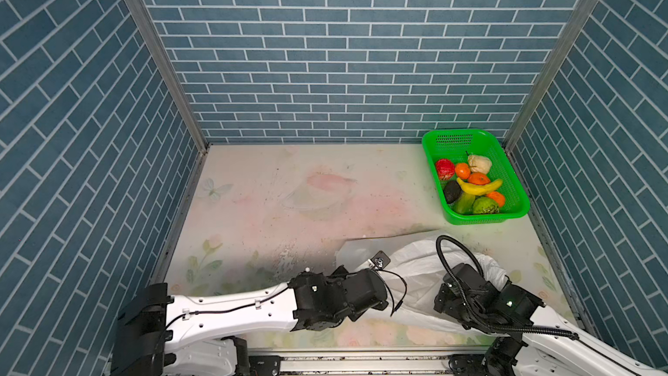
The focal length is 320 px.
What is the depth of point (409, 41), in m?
0.958
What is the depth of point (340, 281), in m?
0.564
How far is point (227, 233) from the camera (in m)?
0.999
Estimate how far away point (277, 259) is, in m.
0.937
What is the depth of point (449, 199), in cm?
102.7
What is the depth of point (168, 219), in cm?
104.8
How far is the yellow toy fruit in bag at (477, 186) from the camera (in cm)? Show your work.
Edges: (458, 186), (496, 187)
Actual span ≈ 12.4 cm
Span in pixels = √((496 − 458)² + (187 − 186)²) = 38 px
Distance from the camera = focal length × actual span / span in pixels = 320 × 12.4 / 38 = 104.4 cm
